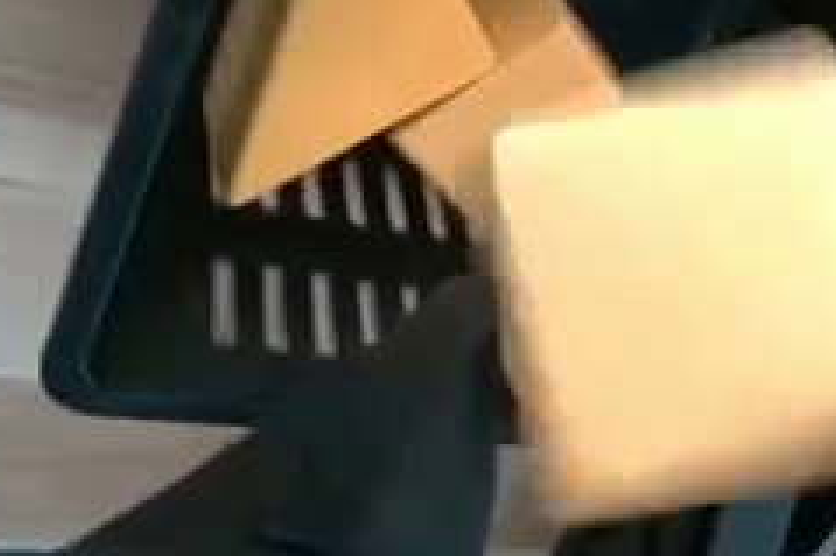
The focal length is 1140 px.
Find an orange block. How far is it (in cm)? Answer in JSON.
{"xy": [697, 281], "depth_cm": 9.0}
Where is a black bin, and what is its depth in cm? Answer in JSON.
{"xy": [204, 281], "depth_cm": 14.7}
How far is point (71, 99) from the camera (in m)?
0.17
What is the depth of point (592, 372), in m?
0.09
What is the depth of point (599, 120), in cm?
9.2
